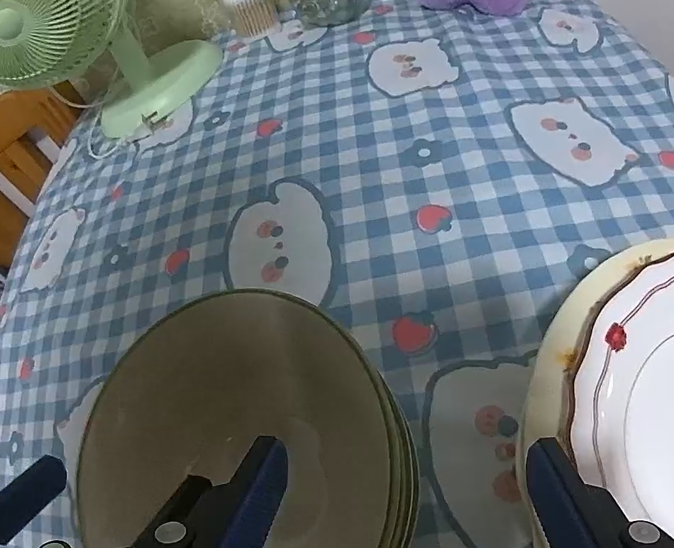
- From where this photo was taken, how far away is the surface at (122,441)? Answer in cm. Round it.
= 15
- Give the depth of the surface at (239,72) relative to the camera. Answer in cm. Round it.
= 45
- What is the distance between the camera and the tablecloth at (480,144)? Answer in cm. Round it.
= 30
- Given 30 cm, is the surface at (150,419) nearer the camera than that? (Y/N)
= Y
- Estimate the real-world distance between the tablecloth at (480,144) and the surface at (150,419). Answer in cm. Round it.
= 27
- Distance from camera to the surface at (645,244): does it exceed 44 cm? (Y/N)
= N
